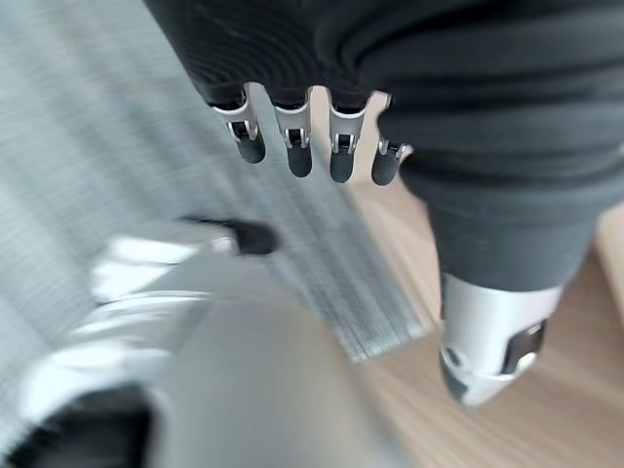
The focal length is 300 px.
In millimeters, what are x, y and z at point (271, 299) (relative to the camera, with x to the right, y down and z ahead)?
(-32, 34, 212)

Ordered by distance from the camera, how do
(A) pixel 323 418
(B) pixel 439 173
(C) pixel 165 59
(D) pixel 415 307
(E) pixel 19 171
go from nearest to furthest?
(B) pixel 439 173
(A) pixel 323 418
(E) pixel 19 171
(C) pixel 165 59
(D) pixel 415 307

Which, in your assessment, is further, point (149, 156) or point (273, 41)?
point (149, 156)

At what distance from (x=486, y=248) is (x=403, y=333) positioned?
72.6 cm

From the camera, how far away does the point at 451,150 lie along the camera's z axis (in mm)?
60

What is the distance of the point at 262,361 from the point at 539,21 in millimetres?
161

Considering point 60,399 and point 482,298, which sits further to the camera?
point 60,399

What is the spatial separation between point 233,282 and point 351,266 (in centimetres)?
47.8

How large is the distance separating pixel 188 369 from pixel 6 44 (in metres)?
0.614

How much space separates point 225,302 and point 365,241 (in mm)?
519

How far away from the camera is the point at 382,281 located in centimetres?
71.2

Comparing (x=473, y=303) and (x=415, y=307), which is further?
(x=415, y=307)

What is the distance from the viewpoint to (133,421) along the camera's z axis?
15.0cm

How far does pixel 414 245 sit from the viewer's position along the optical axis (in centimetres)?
67.5

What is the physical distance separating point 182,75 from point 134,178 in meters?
0.199

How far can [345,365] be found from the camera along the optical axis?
0.195 metres

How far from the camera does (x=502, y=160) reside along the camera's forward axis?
0.056 metres

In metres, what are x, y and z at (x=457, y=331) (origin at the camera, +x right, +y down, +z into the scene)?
(0.039, 0.022, 0.085)

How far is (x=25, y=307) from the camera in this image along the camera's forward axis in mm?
474

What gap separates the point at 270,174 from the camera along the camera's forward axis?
1.975ft

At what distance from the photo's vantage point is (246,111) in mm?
142

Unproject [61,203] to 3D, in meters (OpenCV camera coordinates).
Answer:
(-0.404, -0.076, 0.483)

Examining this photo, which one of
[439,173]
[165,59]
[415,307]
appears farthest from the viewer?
[415,307]
